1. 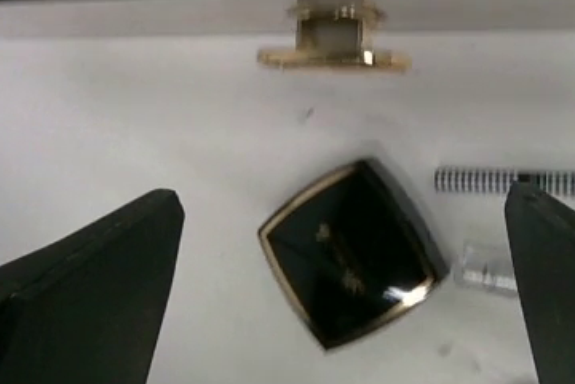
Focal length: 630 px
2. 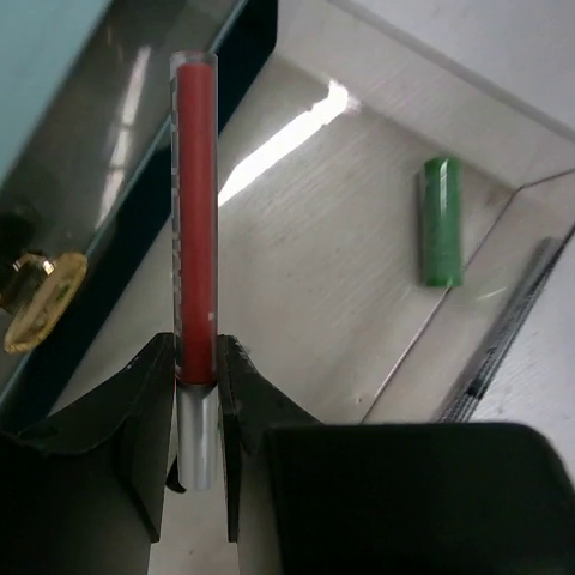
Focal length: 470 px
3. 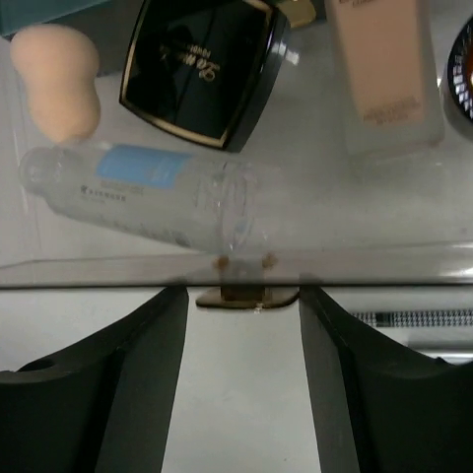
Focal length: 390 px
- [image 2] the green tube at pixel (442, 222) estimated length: 2.7 in
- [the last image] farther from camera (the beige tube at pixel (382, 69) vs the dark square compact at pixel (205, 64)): the dark square compact
